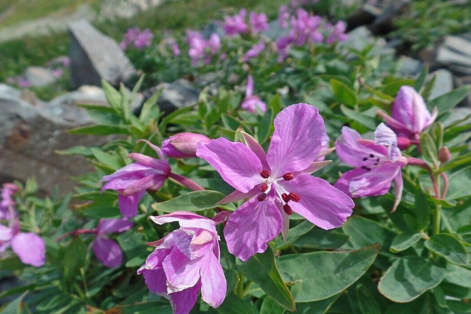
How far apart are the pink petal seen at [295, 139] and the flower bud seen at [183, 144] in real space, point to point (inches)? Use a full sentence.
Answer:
The distance of the pink petal seen at [295, 139] from the flower bud seen at [183, 144] is about 1.5 inches.
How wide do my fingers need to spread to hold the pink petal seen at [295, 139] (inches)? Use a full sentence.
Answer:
For the pink petal seen at [295, 139], the width is 0.6 inches.
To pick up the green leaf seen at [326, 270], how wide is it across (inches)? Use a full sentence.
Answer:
The span of the green leaf seen at [326, 270] from edge to edge is 0.6 inches.
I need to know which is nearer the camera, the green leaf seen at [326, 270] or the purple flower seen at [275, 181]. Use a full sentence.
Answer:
Between the purple flower seen at [275, 181] and the green leaf seen at [326, 270], the nearer to the camera turns out to be the purple flower.
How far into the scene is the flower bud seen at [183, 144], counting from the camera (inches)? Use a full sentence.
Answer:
The scene depth at the flower bud seen at [183, 144] is 5.7 inches.
